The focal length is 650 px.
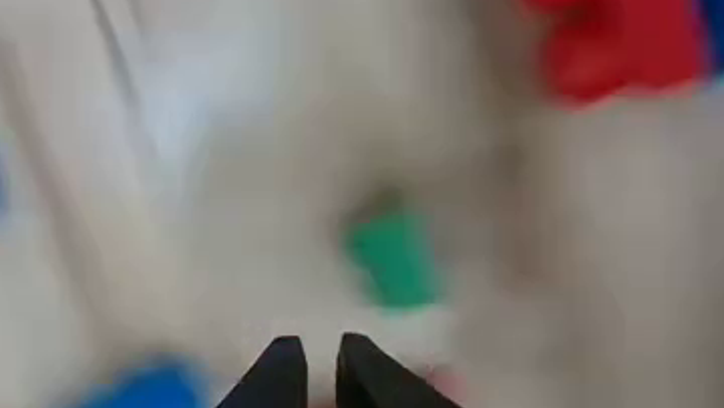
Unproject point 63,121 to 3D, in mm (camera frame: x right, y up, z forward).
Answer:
(-107, 30, 224)

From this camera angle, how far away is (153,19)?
0.221 meters

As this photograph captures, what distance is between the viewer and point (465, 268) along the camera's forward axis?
24.3 cm

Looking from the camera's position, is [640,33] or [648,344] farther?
[648,344]

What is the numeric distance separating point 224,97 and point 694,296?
18.3 centimetres

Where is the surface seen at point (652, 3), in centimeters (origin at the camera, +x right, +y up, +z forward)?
(8.0, 5.6, 20.1)

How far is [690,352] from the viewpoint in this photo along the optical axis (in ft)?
0.834

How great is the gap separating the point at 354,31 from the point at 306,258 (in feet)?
0.264

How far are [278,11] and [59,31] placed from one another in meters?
0.076

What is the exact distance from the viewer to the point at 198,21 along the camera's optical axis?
22.2 cm

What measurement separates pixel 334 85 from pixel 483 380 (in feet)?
0.403

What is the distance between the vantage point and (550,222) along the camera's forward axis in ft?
0.794

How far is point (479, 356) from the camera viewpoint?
25.0cm

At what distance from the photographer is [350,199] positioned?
236 millimetres

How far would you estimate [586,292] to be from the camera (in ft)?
0.812

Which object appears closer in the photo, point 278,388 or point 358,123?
point 278,388

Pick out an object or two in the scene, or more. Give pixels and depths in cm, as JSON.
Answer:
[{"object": "tiny green block", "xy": [395, 254], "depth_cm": 21.1}]

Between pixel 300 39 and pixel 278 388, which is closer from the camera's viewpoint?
pixel 278 388
